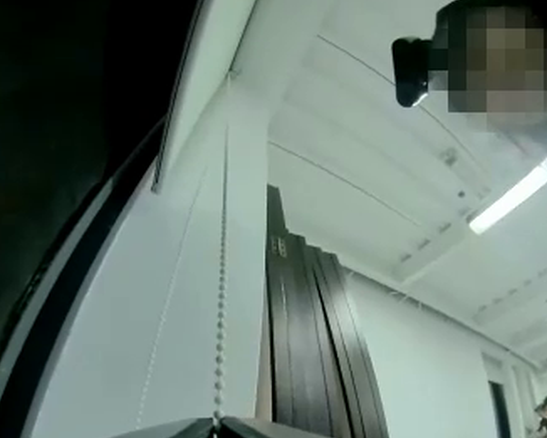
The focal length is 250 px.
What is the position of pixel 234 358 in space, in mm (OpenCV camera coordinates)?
(-46, 180, 292)

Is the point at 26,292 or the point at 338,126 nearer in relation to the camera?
the point at 26,292

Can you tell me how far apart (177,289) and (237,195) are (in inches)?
10.87

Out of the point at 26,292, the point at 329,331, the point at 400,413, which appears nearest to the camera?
the point at 26,292

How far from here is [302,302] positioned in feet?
2.179

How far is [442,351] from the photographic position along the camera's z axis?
2.527 meters

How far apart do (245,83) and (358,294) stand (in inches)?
79.03

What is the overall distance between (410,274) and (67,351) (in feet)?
9.350

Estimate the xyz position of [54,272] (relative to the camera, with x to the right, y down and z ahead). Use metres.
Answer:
(-0.232, 0.045, 0.203)

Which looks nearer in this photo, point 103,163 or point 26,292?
point 26,292

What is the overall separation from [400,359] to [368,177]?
1.631 metres

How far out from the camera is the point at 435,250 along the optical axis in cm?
233.7

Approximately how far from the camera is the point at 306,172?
199.6 cm

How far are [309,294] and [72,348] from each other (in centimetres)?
61.0

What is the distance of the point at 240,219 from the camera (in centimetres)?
49.8

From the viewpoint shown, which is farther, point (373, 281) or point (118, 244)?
point (373, 281)

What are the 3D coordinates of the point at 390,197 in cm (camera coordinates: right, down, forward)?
(95.0, -20.3, 212.3)

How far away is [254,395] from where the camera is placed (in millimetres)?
268

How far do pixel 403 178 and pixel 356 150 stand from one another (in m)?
0.463

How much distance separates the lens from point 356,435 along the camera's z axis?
18.04 inches

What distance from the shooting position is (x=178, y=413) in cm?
20.8

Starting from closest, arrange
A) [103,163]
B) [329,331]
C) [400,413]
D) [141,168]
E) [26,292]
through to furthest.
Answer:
[26,292] → [103,163] → [141,168] → [329,331] → [400,413]

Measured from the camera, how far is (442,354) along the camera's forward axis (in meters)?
2.484
